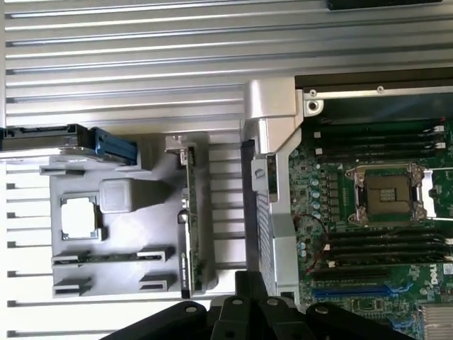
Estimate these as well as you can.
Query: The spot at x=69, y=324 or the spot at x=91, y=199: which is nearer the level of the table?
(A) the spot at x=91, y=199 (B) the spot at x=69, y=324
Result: B
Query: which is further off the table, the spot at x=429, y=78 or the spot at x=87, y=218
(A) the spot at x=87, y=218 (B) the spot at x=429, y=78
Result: B
